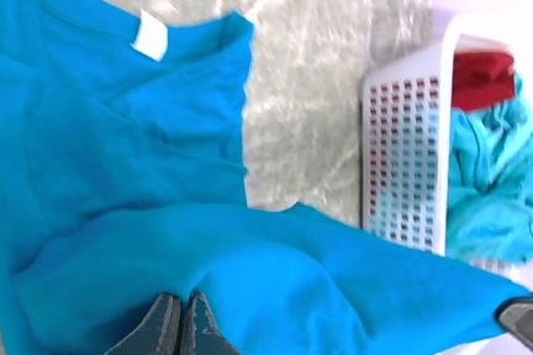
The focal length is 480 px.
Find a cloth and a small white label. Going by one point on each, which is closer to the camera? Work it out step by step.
Cloth: at (499, 171), depth ≈ 52.8 cm
Small white label: at (151, 42), depth ≈ 31.2 cm
Comparison: 31.2 < 52.8
Closer to the camera: small white label
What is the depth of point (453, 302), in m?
0.227
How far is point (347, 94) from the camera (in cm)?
49.3
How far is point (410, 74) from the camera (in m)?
0.445
